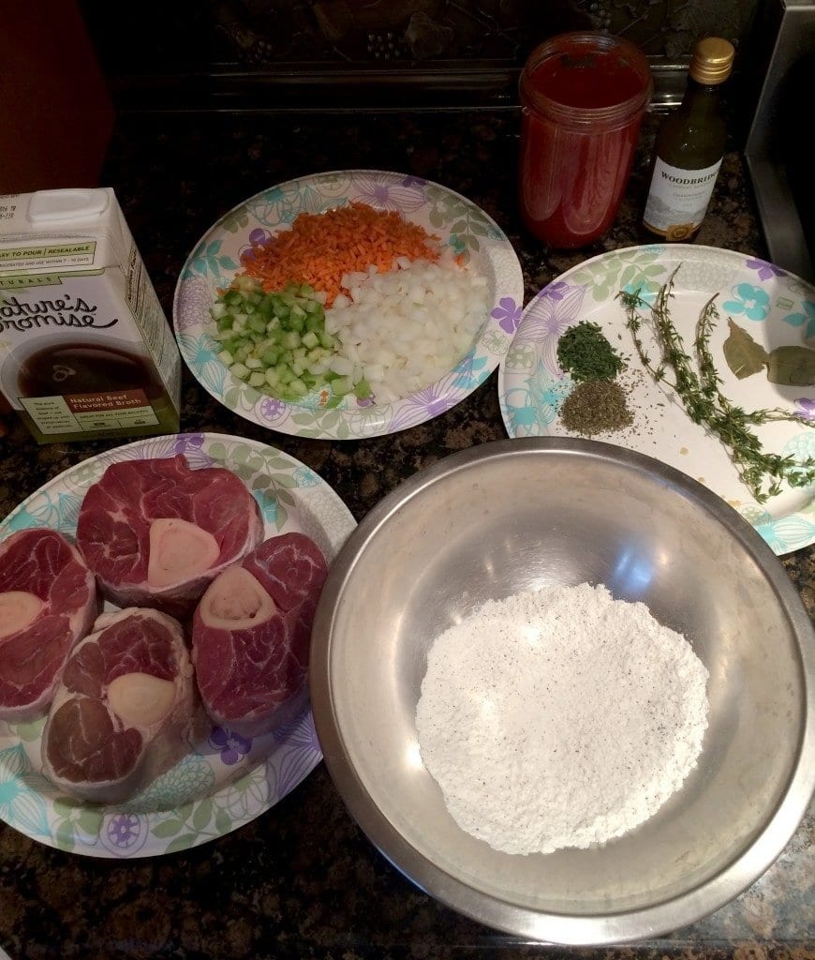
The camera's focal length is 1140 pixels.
Operator: Tell me the width of the glass jar of tomato sauce at [579, 133] in the real world.
Robot: 8.1 cm
Operator: Tell me the width of the white floral paper plate at [322, 199] in the real world.
Robot: 26.7 cm
Operator: Tell me the width of the raw meat at [259, 635] in the real world.
Robot: 7.5 cm
Operator: Tell me the width of the paper plate with diced vegetables at [348, 306] in the real world.
Robot: 26.0 cm
Operator: Tell me the width of the small wine bottle at [690, 148] in the real world.
Robot: 4.9 cm
Operator: How long is the glass jar of tomato sauce at [579, 133] in actual size?
Robot: 15.2 cm
Operator: In the real world, how long is the chopped vegetable pile at [348, 308]?
Robot: 20.3 cm
Operator: Estimate, in the real 3D scene, the distance from the glass jar of tomato sauce at [579, 133] to the raw meat at [259, 635].
Robot: 40.4 cm
